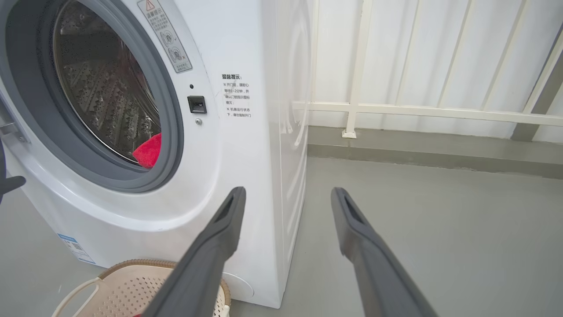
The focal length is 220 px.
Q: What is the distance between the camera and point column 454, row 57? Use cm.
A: It's 85.0 centimetres away.
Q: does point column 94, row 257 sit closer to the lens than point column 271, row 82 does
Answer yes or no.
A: No
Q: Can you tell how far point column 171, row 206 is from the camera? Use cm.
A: 37.6 centimetres.
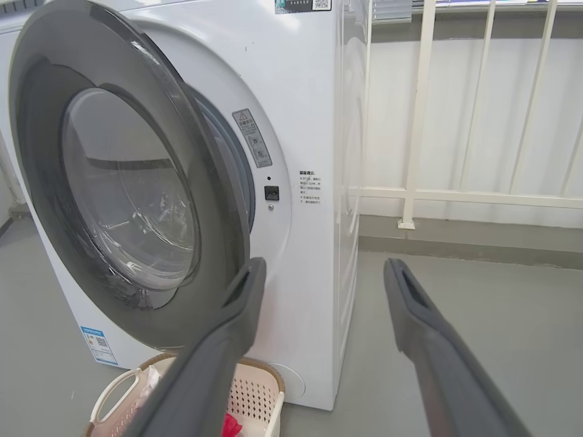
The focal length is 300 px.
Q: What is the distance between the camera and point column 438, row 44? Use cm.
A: It's 100.5 centimetres away.
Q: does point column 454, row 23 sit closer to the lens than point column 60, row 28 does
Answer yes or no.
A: No
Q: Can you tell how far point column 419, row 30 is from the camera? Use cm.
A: 100.2 centimetres.
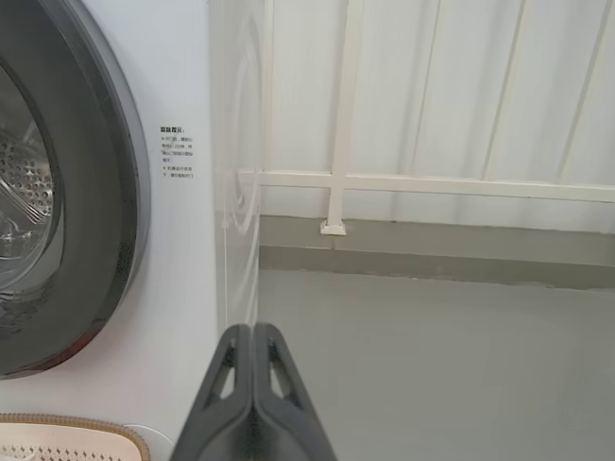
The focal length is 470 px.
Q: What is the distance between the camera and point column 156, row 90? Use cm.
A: It's 39.1 centimetres away.
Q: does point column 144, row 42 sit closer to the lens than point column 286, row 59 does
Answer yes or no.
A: Yes
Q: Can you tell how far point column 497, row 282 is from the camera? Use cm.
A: 125.1 centimetres.
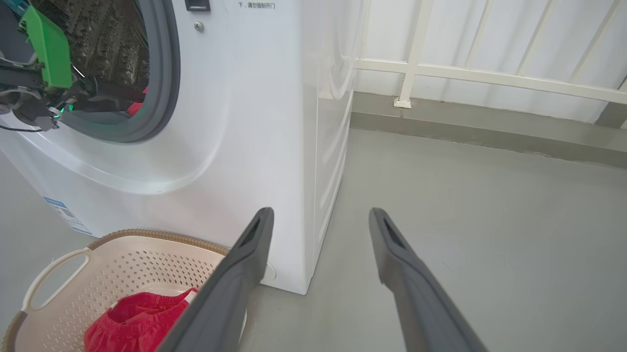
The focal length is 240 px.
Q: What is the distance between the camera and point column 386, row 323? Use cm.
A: It's 41.1 centimetres away.
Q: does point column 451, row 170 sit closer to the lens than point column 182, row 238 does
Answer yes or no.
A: No
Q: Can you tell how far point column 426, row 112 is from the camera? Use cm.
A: 93.9 centimetres.
